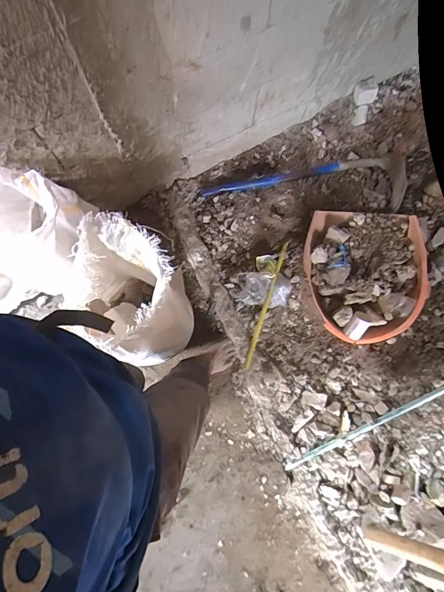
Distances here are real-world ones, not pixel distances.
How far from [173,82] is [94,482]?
868 millimetres

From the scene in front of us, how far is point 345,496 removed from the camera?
3.844ft

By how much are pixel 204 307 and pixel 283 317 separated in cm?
28.0

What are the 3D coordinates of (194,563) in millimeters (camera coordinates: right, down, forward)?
(-86, 838, 1137)

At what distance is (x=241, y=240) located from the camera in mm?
1322

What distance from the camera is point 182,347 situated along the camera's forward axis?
3.621 feet

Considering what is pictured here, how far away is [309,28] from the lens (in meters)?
0.87

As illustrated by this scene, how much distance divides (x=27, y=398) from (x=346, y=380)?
116.2 centimetres

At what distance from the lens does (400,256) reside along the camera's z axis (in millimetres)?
1126

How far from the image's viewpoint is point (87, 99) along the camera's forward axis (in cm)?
78.1

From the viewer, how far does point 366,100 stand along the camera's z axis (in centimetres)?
120.9

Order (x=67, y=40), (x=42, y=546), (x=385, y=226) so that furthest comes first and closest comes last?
1. (x=385, y=226)
2. (x=67, y=40)
3. (x=42, y=546)

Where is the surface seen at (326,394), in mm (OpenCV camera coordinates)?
(354, 333, 1229)

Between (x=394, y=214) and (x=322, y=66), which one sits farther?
(x=394, y=214)

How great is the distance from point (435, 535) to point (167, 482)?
104.6 cm

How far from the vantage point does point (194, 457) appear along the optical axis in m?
1.20

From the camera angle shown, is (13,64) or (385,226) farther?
(385,226)

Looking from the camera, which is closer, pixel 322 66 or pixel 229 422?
pixel 322 66

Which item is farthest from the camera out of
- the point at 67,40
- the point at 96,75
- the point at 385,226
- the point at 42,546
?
the point at 385,226

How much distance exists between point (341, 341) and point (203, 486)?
665 mm

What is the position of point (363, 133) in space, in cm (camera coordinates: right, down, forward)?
(49.0, -56.4, 125.5)

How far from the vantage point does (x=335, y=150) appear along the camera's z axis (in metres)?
1.28

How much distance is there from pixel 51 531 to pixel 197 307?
3.508 ft
